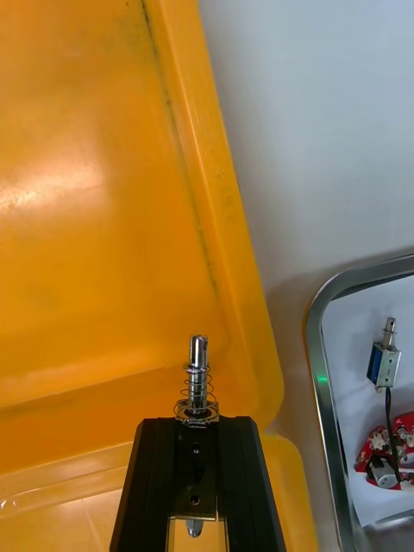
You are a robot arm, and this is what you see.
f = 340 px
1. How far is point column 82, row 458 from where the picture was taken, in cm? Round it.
19 cm.
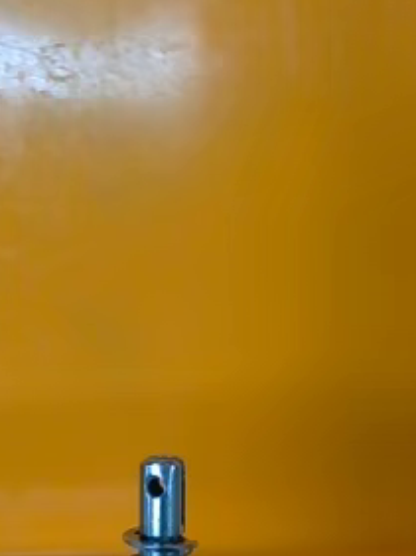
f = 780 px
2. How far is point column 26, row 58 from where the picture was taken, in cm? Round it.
21 cm.
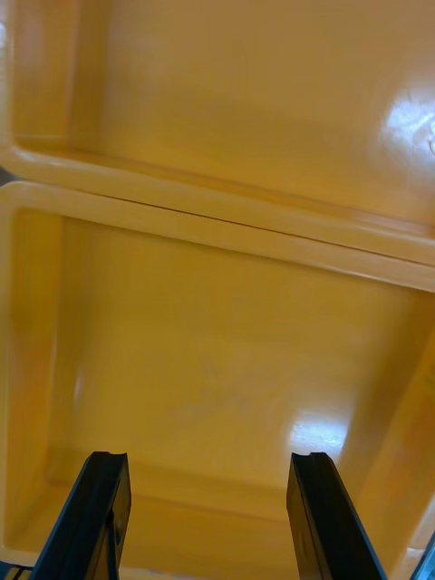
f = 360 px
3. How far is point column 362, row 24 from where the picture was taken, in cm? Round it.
22 cm.
